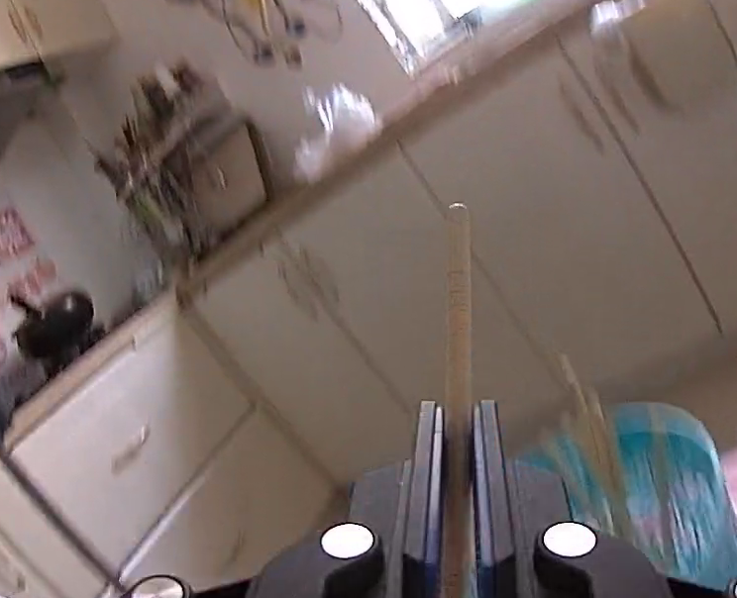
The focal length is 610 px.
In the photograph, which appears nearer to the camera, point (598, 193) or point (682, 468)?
point (682, 468)

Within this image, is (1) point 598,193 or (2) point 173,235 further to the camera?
(2) point 173,235

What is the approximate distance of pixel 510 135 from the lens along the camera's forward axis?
1.06 metres

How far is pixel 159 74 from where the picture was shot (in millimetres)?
1743

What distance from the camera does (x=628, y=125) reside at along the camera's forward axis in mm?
969

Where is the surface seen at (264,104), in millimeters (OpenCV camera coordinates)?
(-331, -592, 1796)

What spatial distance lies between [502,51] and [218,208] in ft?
3.69

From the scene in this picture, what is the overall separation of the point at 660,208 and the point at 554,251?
22.3 cm

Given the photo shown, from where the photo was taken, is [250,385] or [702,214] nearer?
[702,214]

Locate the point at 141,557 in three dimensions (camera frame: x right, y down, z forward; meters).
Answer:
(-0.496, 0.543, 1.145)

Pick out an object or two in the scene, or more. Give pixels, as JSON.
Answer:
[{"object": "basket", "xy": [657, 492]}, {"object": "wooden chopstick", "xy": [457, 304]}]

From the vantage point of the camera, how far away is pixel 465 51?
60.33 inches

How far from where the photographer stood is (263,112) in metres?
1.81

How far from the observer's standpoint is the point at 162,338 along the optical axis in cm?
145.7

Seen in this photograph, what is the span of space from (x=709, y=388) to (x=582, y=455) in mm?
984

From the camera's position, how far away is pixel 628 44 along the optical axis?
0.80 metres

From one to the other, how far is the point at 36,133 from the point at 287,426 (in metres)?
1.40

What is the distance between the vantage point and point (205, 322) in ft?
5.09
